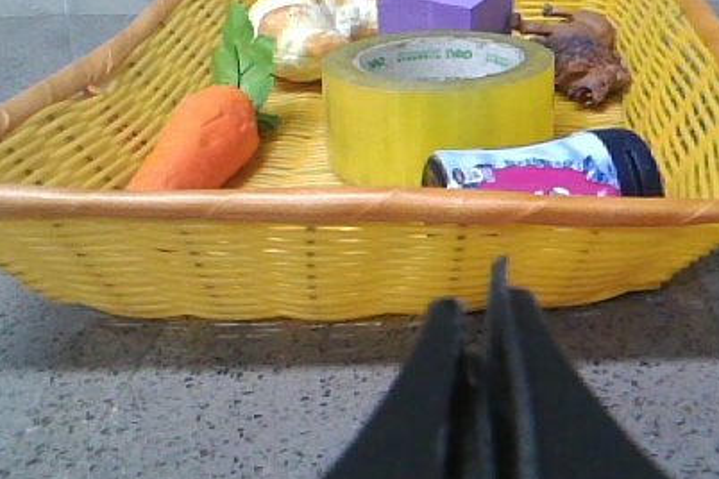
Suppose the right side of the image were blacked out. Would the toy carrot be hidden? no
If a laser pointer's dot moved from the toy carrot to the yellow tape roll on a screen displaying this picture, would it travel right or left? right
